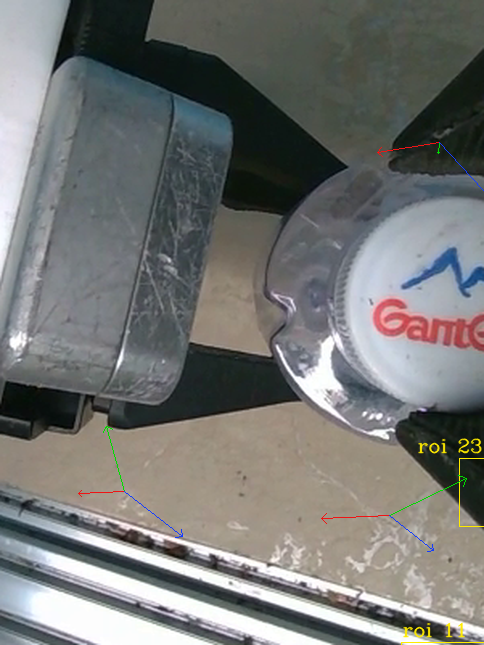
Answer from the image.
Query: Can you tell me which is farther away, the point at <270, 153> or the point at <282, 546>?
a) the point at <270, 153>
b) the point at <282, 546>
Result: b
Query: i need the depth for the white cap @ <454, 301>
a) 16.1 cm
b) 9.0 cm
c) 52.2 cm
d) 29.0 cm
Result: b
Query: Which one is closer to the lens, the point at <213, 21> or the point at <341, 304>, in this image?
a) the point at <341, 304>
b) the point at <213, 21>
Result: a
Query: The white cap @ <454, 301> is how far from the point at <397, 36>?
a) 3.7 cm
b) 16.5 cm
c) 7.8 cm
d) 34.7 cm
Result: d
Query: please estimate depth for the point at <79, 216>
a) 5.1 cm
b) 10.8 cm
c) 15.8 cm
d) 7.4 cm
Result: d
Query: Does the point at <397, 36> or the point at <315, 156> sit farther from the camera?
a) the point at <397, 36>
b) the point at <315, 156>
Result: a
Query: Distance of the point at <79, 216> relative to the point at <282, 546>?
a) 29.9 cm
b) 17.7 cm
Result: a
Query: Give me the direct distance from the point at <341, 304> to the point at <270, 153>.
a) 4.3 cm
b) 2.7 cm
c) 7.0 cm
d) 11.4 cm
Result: c
